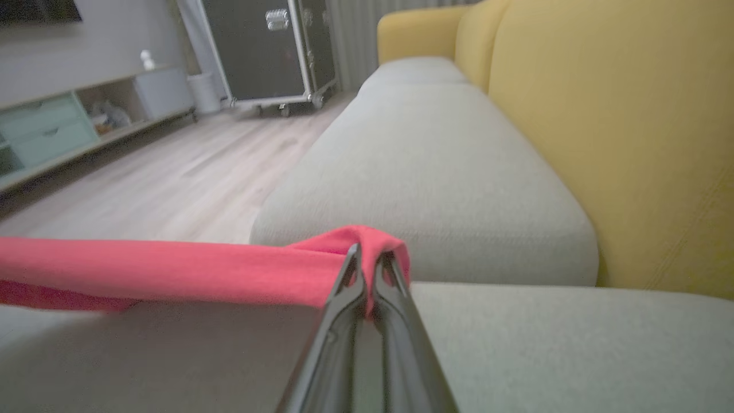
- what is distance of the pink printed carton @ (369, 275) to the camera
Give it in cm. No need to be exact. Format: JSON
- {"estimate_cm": null}
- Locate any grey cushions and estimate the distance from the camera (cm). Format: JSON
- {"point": [424, 167], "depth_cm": 52}
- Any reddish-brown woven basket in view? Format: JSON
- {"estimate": false}
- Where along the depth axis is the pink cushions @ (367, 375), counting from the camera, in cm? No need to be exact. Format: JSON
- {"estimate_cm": null}
